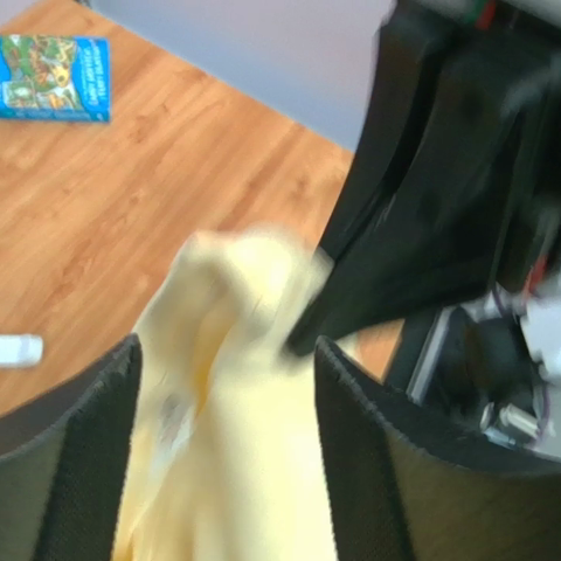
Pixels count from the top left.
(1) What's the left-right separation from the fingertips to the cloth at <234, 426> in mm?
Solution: It's 3 mm right.
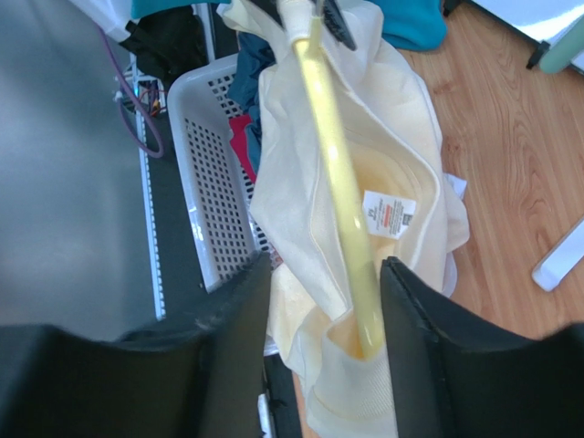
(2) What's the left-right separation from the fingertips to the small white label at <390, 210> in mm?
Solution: It's 33 mm right.
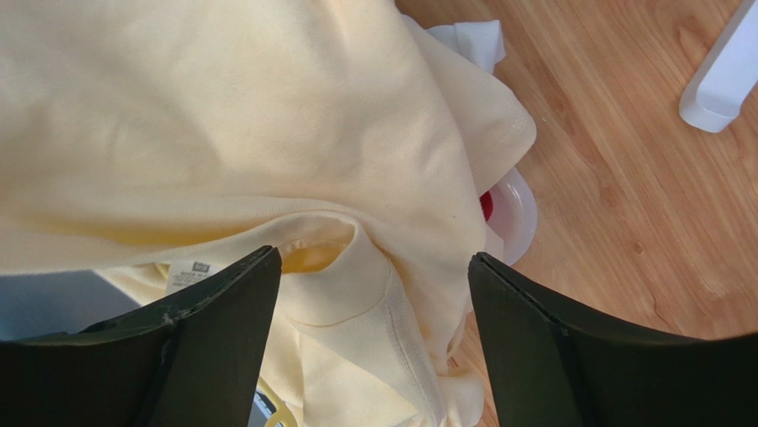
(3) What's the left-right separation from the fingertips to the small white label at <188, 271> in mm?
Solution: It's 73 mm left.
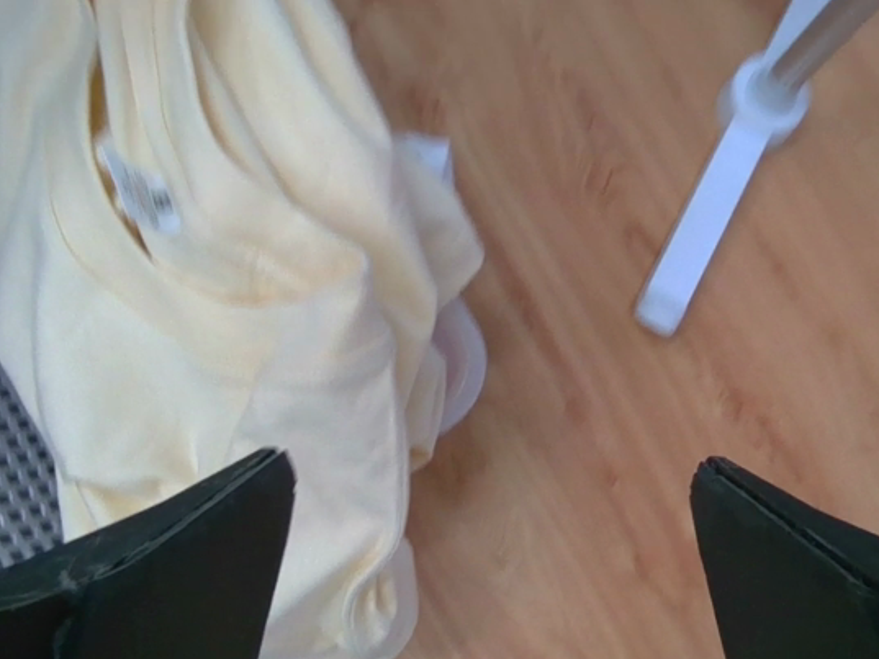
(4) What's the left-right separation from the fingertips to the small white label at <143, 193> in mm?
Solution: It's 122 mm left.
